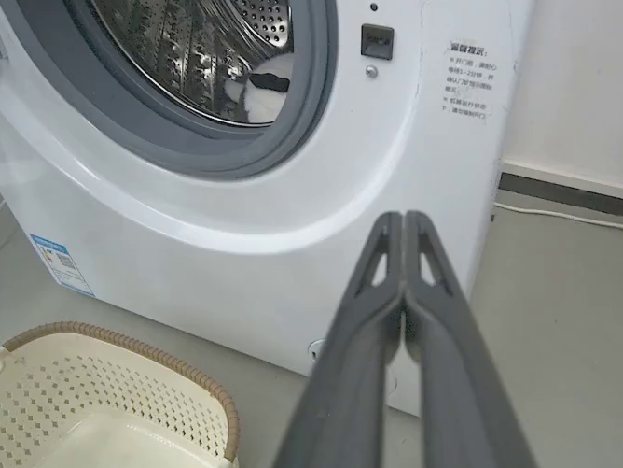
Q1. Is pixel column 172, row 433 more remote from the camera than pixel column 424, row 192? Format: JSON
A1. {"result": true}

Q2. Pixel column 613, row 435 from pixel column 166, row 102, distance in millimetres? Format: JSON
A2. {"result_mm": 684}

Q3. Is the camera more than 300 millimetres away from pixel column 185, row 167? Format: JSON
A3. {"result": true}

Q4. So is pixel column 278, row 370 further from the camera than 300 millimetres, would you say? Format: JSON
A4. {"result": true}

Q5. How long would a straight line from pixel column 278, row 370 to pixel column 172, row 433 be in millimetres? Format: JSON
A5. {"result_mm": 145}

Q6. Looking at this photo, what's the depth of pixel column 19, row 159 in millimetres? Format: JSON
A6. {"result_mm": 576}

